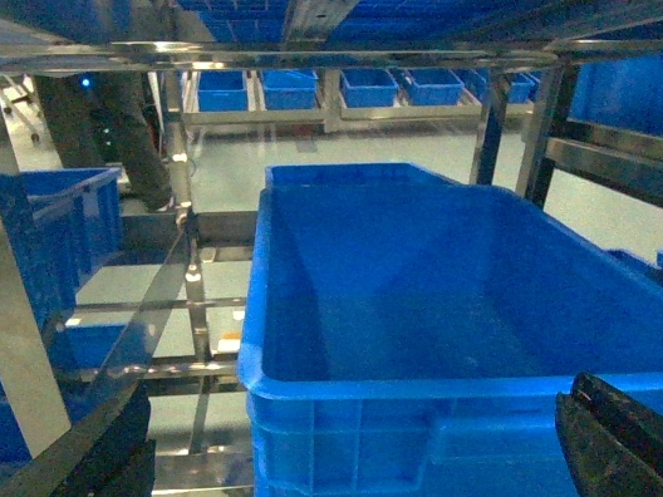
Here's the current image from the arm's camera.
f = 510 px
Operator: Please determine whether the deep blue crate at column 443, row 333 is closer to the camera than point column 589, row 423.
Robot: nope
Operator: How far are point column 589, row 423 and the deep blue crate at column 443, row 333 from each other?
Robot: 56.4 cm
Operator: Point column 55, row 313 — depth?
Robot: 34.9 cm
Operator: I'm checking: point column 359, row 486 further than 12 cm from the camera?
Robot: yep
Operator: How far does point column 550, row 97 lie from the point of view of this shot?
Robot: 100.4 cm
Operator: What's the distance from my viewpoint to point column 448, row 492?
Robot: 30.8 cm
